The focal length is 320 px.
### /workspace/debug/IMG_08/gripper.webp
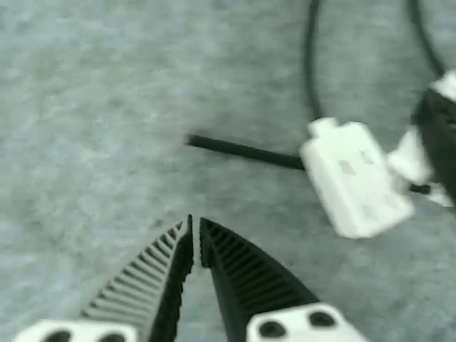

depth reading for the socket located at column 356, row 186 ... 14.5cm
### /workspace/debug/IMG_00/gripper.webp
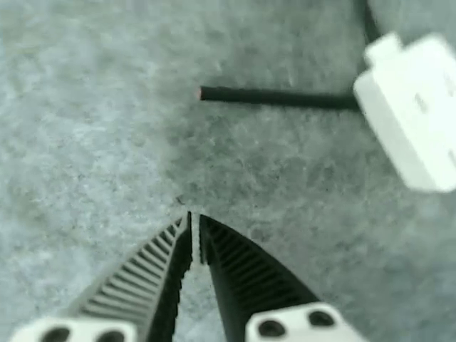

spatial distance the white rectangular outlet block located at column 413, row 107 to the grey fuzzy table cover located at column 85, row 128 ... 11.9cm
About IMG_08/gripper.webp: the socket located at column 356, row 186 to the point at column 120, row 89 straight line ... 12.0cm
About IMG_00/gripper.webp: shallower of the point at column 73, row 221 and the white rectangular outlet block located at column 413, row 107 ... The white rectangular outlet block located at column 413, row 107
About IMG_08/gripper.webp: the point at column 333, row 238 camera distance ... 16.9cm
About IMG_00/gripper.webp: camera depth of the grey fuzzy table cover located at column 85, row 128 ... 12.6cm
